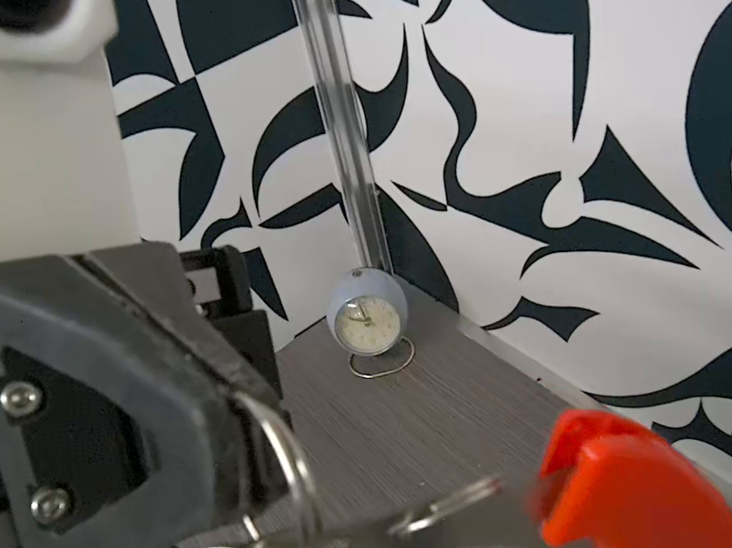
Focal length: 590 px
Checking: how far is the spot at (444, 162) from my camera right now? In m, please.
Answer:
0.638 m.
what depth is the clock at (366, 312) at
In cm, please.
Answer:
62.3 cm.
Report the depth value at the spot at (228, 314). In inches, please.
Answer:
6.9 in.
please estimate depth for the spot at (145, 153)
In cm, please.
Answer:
63.4 cm.
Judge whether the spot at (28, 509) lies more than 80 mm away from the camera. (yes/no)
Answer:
Yes.
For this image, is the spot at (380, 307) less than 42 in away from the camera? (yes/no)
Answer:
Yes.
